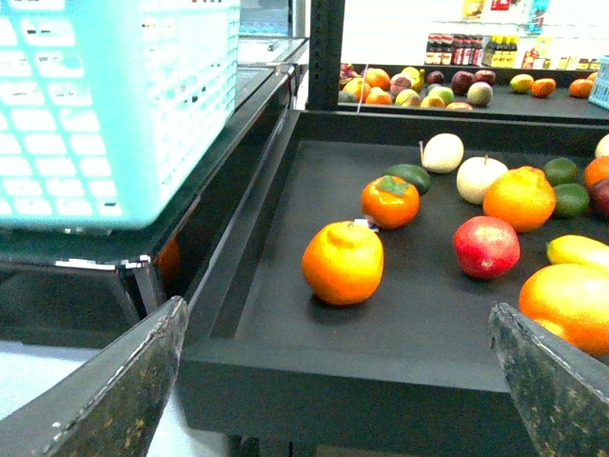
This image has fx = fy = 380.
The orange sits 329 millimetres from the gripper's fingertips.
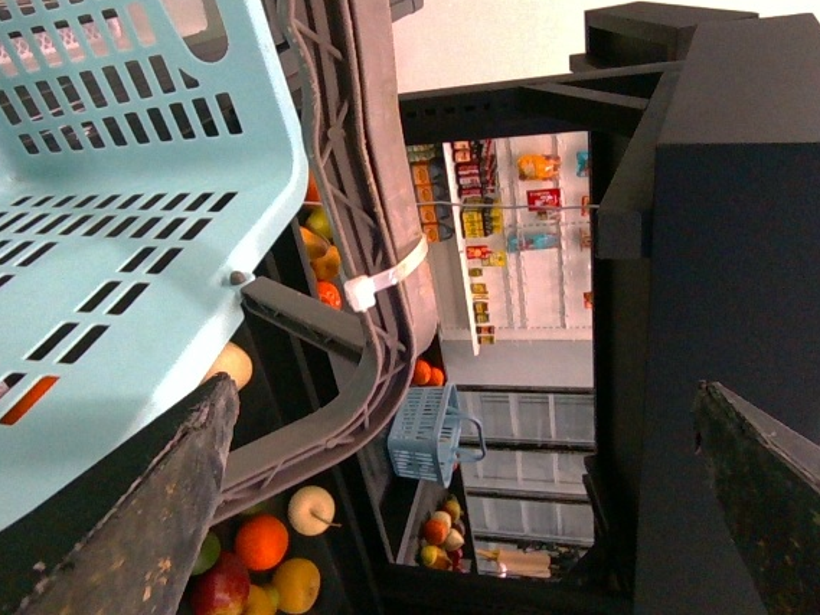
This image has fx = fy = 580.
The slotted basket at (x=82, y=141) sits 331 millimetres from the gripper's fingertips.
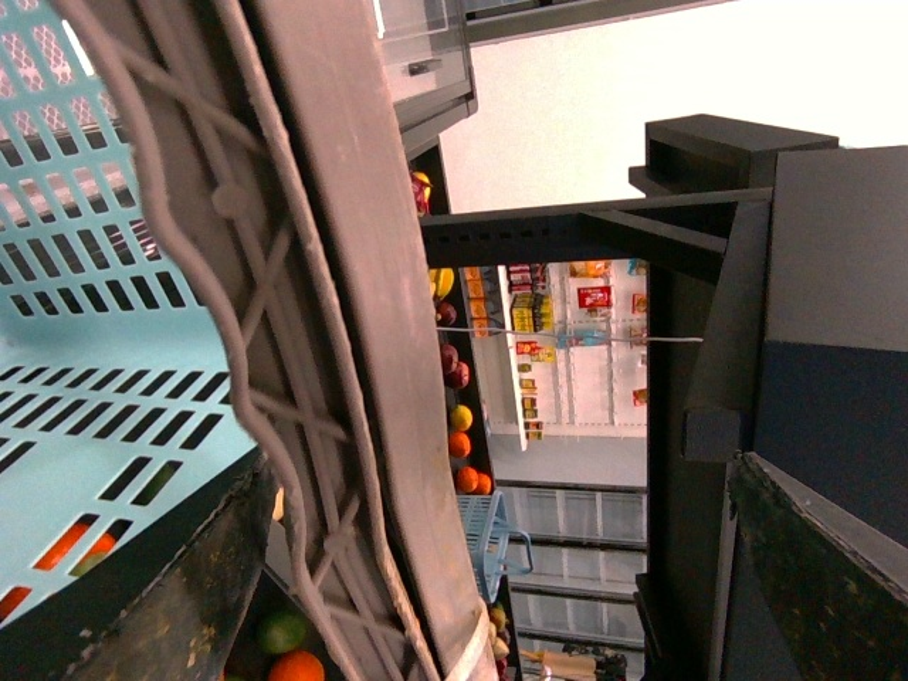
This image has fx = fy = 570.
The pale teal basket at (x=101, y=284) sits 278 millimetres from the gripper's fingertips.
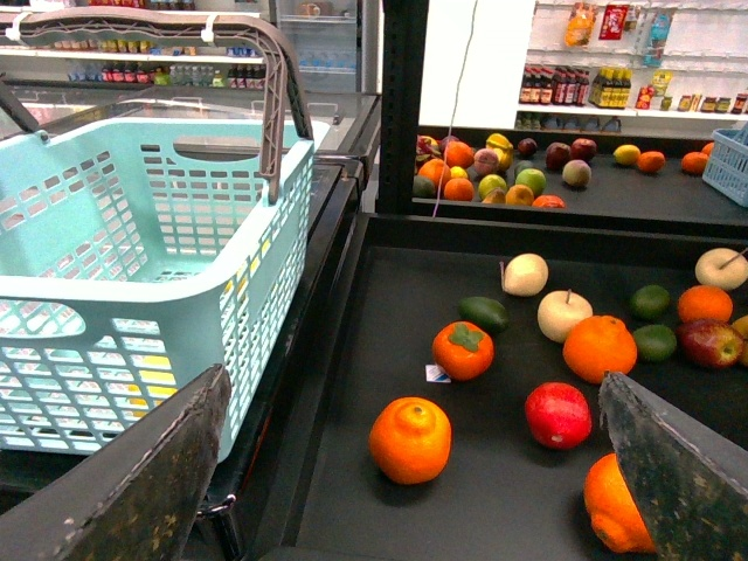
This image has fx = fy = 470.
The orange sits 407 millimetres from the gripper's fingertips.
